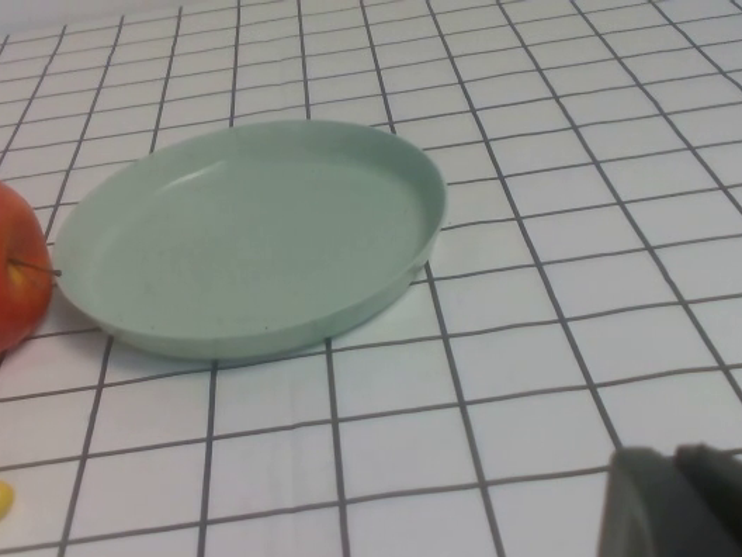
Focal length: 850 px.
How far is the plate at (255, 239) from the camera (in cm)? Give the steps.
Real span ~ 18.5 cm
Edges: (60, 280), (444, 203)
Span in pixels = sqrt((444 - 60)**2 + (280 - 203)**2) = 392 px
Depth = focal length * real span / span in pixels = 850 * 18.5 / 392 = 40.1 cm
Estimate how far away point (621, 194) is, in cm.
42.6
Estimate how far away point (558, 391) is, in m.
0.332
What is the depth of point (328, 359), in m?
0.361
